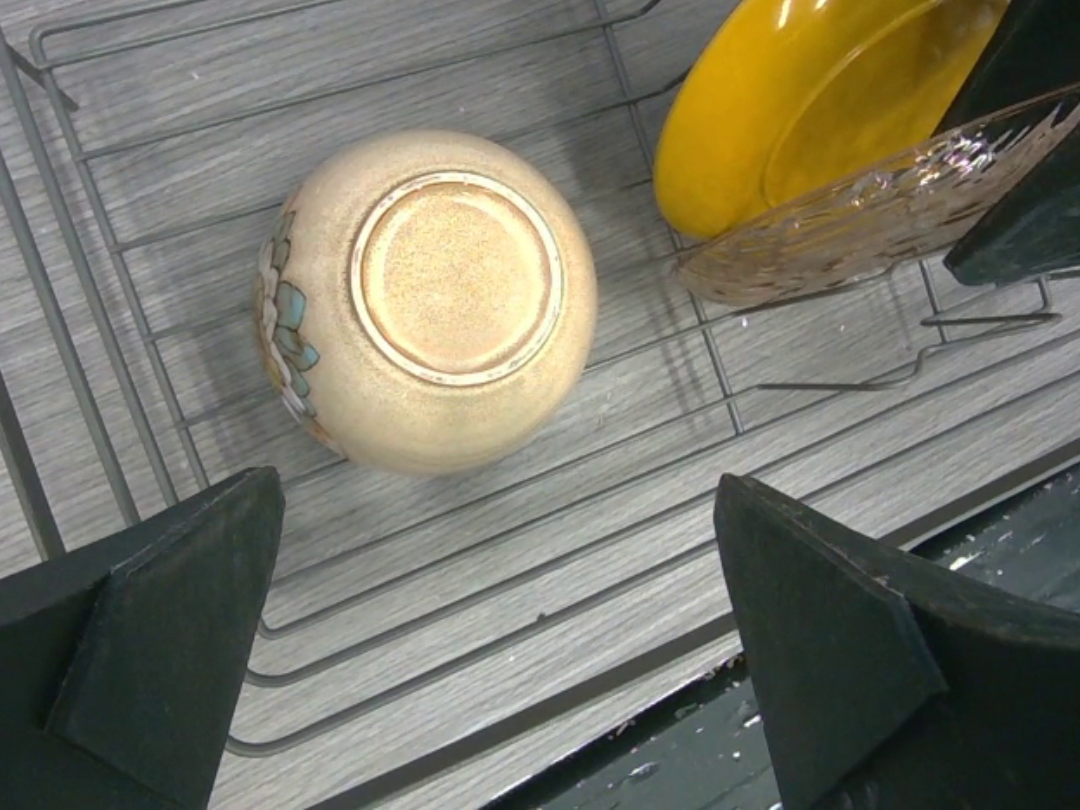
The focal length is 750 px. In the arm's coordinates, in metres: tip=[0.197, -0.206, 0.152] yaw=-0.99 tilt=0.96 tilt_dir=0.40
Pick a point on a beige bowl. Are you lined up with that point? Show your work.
Beige bowl: pixel (447, 300)
Spot straight below the gripper: (434, 473)
Gap right in the picture ≈ 0.000 m
Gap up in the picture ≈ 0.048 m
Picture right, in the arm's axes = (cos(yaw), sin(yaw)) = (cos(-0.99), sin(-0.99)) = (0.549, -0.836)
Picture up, in the arm's axes = (-sin(yaw), cos(yaw)) = (0.836, 0.549)
Move = gap right · picture right + gap up · picture up = 0.000 · (0.549, -0.836) + 0.048 · (0.836, 0.549) = (0.040, 0.026) m
Goal = tip + move = (0.197, -0.206) + (0.040, 0.026) = (0.237, -0.180) m
Length of the move = √(0.040² + 0.026²) = 0.048 m
Lined up (within 0.02 m)? 0.048 ≥ 0.02, so no
